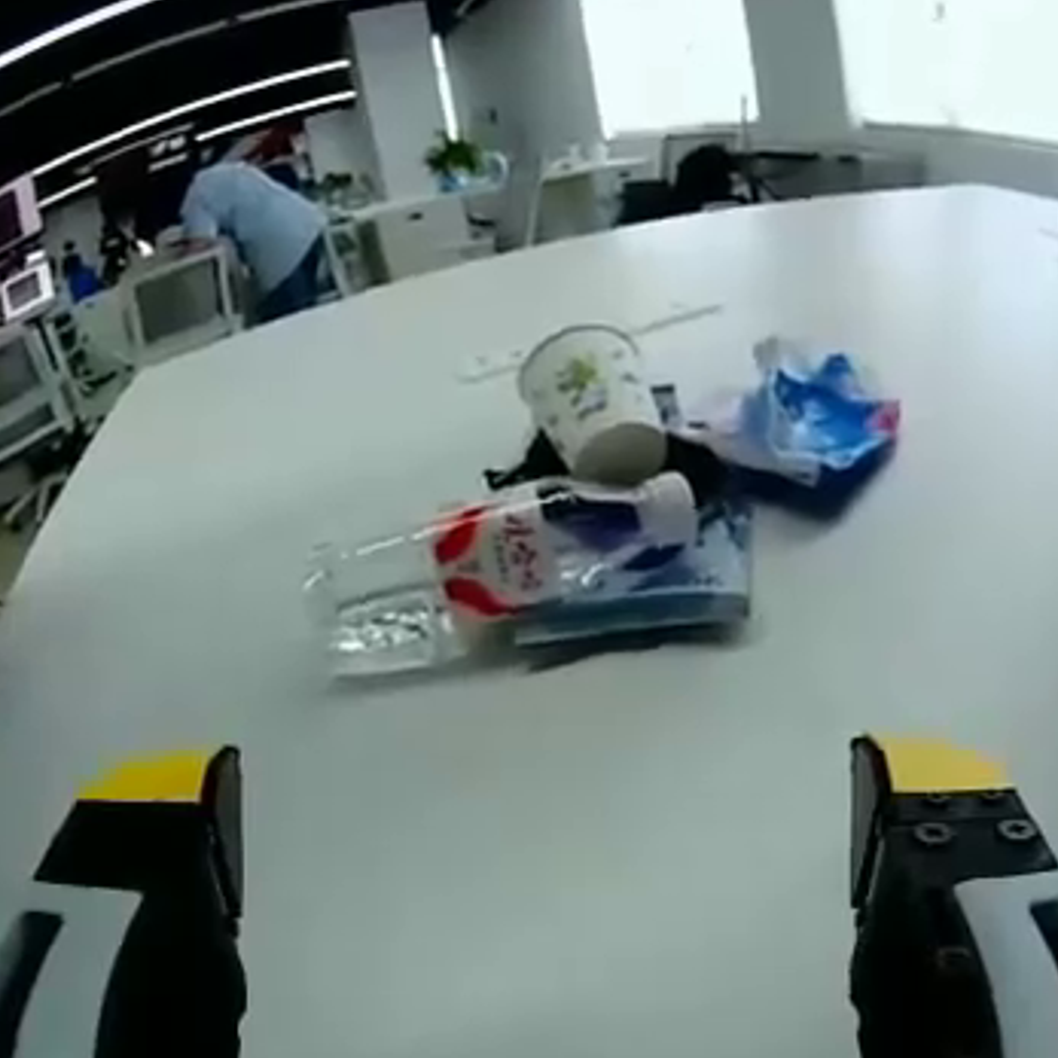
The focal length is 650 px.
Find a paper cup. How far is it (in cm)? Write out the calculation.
Position in the image: (580, 382)
Edges: (541, 426), (648, 390)
Size in pixels = √((648 - 541)² + (426 - 390)²) = 113 px
Physical size ≈ 6.0 cm
Distance = focal length × physical size / size in pixels = 650 × 6.0 / 113 = 34.5 cm
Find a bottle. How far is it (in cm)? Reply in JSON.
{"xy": [407, 602], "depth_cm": 31.5}
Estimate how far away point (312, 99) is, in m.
5.17
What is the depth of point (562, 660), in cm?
27.1
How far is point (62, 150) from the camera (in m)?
3.99
